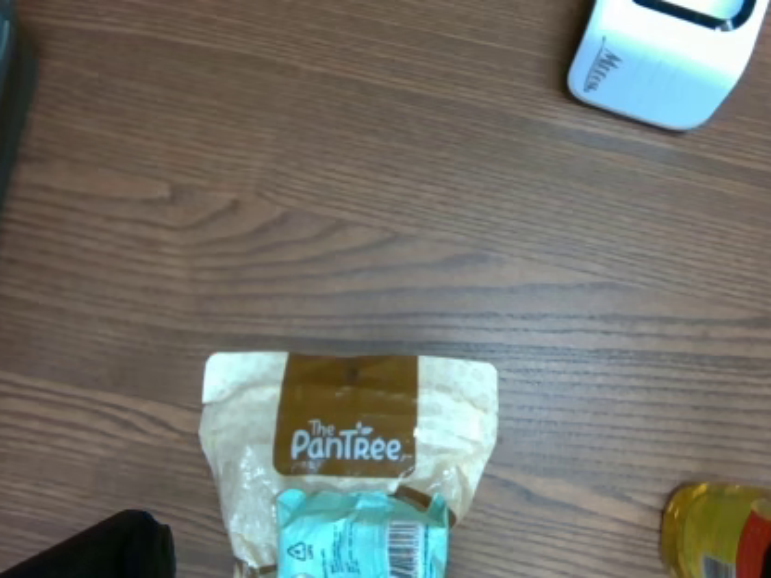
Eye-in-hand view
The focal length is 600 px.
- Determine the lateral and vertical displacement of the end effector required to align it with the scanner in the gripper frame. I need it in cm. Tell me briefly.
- Just 11.5 cm to the right and 6.6 cm up.
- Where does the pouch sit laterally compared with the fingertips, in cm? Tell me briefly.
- From here, 5.0 cm to the left.
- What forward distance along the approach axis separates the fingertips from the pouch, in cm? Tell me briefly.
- 14.9 cm from the fingertips.
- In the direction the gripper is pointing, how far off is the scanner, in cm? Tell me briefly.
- About 28.6 cm along the axis.
